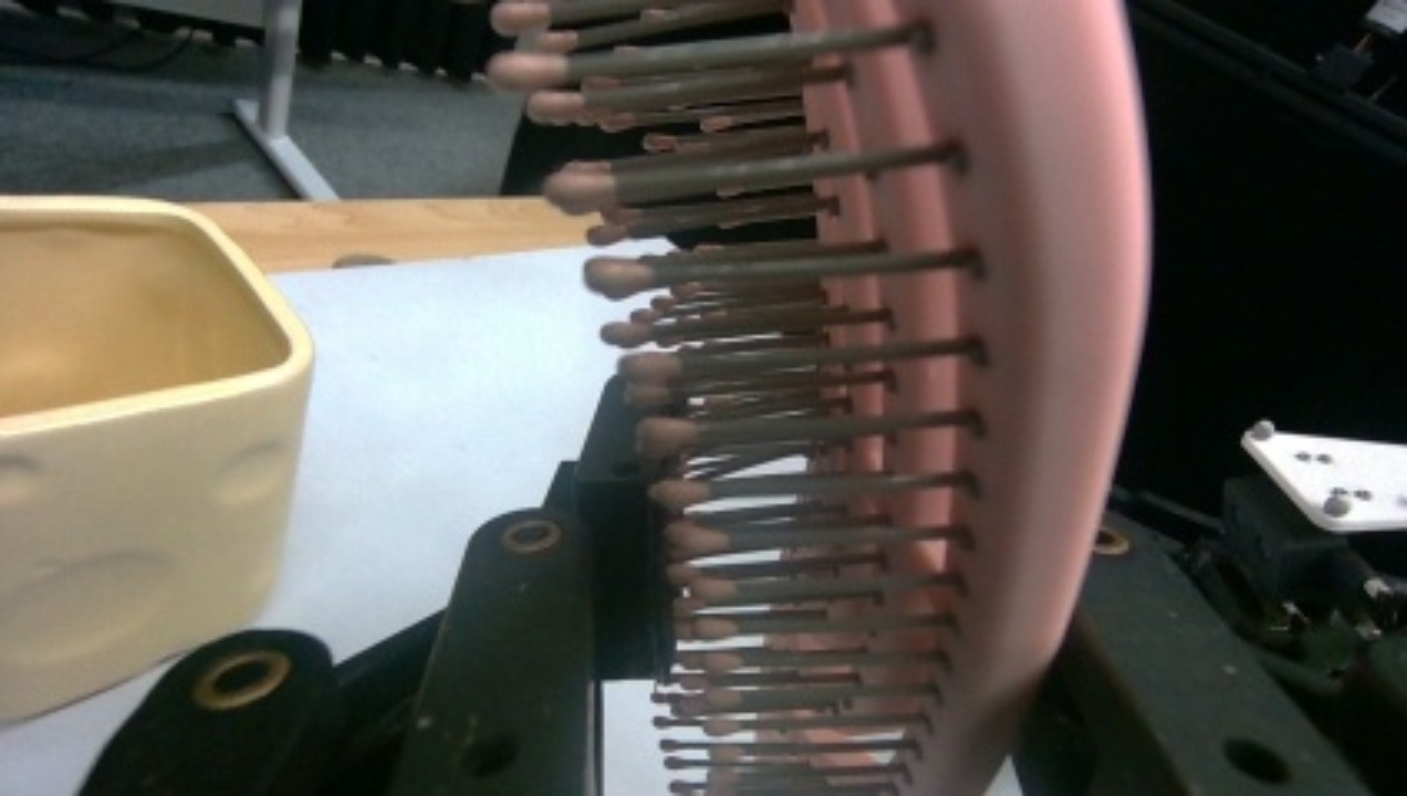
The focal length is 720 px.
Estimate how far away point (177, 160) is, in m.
1.391
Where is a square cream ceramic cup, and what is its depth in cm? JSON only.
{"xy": [134, 432], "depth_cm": 15.1}
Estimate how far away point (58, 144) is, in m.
1.281
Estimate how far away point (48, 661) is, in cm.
17.6
